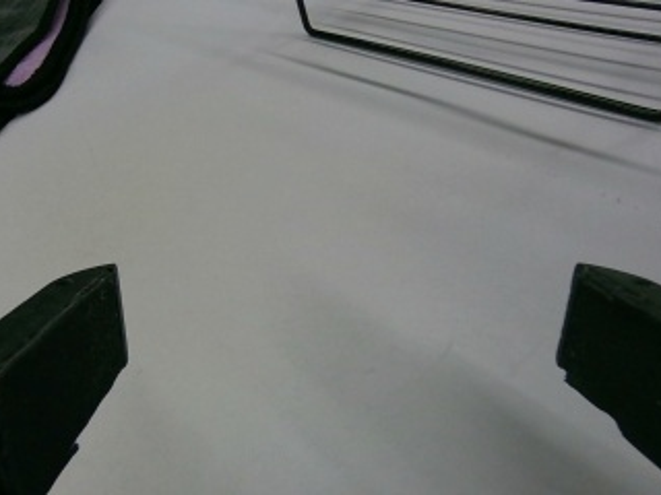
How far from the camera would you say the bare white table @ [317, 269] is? 0.171 meters.
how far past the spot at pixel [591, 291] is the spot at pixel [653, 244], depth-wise It's 0.069 meters farther away.
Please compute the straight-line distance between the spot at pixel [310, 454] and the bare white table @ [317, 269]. approx 0.066 meters
